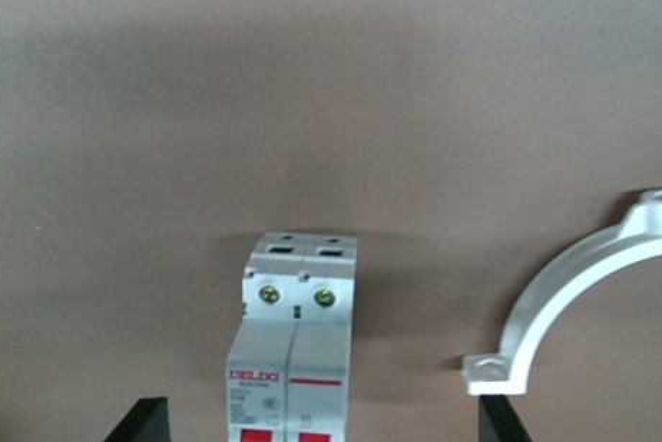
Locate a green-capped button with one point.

no green-capped button in this image

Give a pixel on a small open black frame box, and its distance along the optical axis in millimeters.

not in view

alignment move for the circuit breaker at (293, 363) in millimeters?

left: 9mm; up: 13mm

